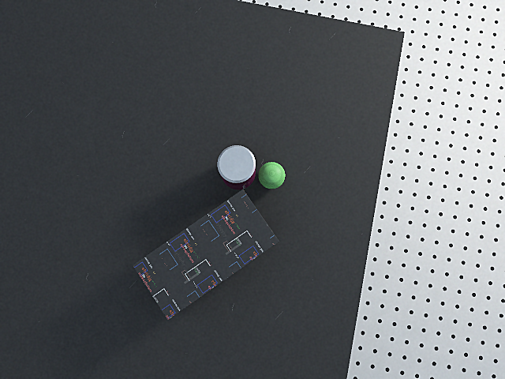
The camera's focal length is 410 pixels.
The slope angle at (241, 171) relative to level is 0°.
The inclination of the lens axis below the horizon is 83°.
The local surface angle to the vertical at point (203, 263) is 90°.
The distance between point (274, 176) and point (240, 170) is 8.7 cm.
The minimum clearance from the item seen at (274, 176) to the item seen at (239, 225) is 4.2 cm.
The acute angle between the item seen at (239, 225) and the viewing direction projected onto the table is 56°.
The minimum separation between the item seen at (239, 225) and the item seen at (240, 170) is 1.3 cm.
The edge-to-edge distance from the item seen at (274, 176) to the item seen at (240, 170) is 0.7 cm.
